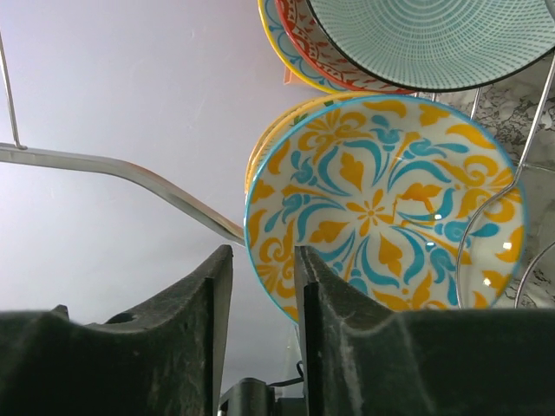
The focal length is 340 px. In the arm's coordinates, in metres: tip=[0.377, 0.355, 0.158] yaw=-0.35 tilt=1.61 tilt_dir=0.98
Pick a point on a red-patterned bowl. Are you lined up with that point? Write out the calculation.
Red-patterned bowl: at (305, 34)
Where the gripper would land, going straight down: (506, 280)
Offset right in the picture: about 0.076 m (measured parallel to the ground, though from here the point appears left of the landing spot)
Offset up in the picture: about 0.079 m
Picture right, in the arm's axes = (cos(yaw), sin(yaw)) = (cos(-0.35), sin(-0.35)) = (0.939, -0.343)
Picture up, in the arm's axes = (-sin(yaw), cos(yaw)) = (0.343, 0.939)
Move = offset right * picture right + offset up * picture up = 0.076 * (0.939, -0.343) + 0.079 * (0.343, 0.939) = (0.098, 0.048) m
Target = tip + move = (0.377, 0.355) + (0.098, 0.048) = (0.475, 0.403) m
Distance to move = sqrt(0.098^2 + 0.048^2) = 0.109 m
Lined up (within 0.02 m)? 0.109 >= 0.02, so no
